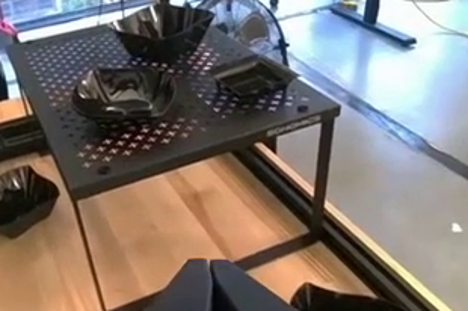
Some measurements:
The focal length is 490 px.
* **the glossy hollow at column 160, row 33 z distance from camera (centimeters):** 51.8
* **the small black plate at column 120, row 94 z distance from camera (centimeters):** 39.3
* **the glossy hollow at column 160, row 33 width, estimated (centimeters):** 8.8
